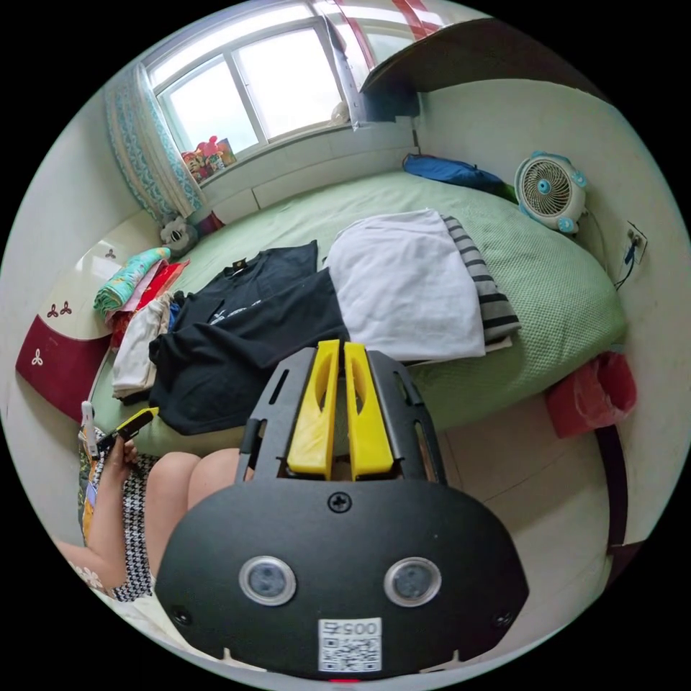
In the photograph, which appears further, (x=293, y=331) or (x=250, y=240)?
(x=250, y=240)

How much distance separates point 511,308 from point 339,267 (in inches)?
12.09

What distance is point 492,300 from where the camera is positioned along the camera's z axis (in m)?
0.25

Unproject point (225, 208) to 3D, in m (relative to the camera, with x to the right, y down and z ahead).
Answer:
(-1.024, -1.174, 1.250)

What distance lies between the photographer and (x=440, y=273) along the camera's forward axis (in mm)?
277

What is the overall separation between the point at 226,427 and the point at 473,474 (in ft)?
2.42

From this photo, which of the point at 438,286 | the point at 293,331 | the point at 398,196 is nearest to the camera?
the point at 438,286

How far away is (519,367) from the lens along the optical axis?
25.0 centimetres

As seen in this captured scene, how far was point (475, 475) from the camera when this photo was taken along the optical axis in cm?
52.0

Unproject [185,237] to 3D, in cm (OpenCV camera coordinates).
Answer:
(-131.5, -90.2, 115.1)

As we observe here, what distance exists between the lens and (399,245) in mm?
312

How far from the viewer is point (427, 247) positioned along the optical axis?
299mm

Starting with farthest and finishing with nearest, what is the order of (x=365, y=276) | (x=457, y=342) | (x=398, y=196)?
(x=398, y=196)
(x=365, y=276)
(x=457, y=342)

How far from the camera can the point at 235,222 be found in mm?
1296

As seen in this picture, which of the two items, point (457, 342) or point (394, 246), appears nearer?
point (457, 342)

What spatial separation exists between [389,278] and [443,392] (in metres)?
0.18

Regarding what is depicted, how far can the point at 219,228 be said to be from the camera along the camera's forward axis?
1.35 metres

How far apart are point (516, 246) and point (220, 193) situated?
1948 mm

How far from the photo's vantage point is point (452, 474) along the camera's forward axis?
1.794ft

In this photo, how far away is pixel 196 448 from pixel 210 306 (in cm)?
41.1

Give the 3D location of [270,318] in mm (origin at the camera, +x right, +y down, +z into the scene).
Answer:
(-161, -64, 395)

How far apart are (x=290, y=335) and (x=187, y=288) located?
79.9 cm

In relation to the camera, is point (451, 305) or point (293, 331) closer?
point (451, 305)
